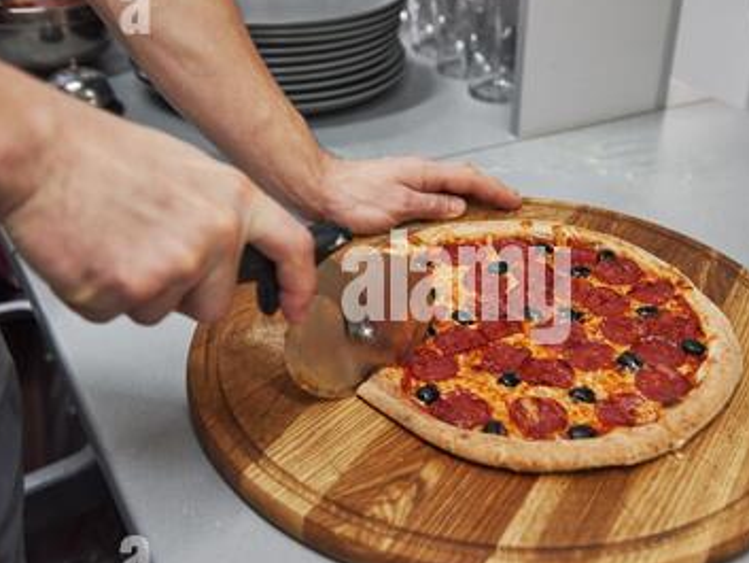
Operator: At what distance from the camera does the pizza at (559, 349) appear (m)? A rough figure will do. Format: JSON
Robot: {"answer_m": 1.06}
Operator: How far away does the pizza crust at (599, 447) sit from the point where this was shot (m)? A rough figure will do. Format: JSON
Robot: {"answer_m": 0.94}
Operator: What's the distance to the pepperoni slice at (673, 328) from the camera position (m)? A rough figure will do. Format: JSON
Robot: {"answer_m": 1.08}
